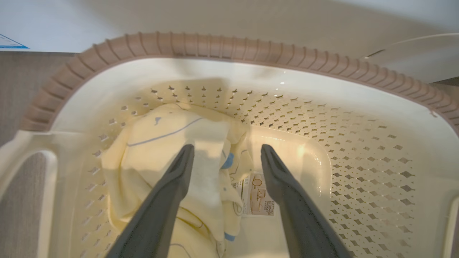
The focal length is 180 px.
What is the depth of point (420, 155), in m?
0.123
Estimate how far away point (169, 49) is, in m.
0.094
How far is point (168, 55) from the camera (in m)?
0.096
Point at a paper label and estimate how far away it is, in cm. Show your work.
Location: (251, 187)
Edge pixels: (247, 176), (261, 216)
Apparent size = sqrt((261 - 247)^2 + (216 - 176)^2) = 42 px
True size ≈ 5.9 cm
Distance from the camera = focal length * true size / apparent size = 180 * 5.9 / 42 = 25.3 cm
